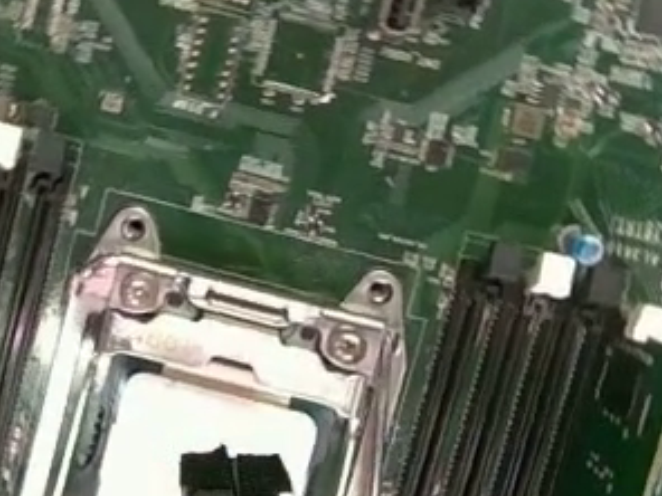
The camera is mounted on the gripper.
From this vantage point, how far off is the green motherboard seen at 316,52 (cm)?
19.3 cm
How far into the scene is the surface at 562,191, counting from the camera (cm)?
20.5 cm
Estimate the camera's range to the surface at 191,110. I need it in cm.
19.2 cm
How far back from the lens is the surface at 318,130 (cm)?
19.6 cm
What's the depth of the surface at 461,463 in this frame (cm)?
20.9 cm
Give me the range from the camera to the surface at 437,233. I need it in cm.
20.3 cm
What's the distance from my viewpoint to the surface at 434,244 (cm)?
20.3 cm
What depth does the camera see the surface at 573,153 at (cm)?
20.4 cm
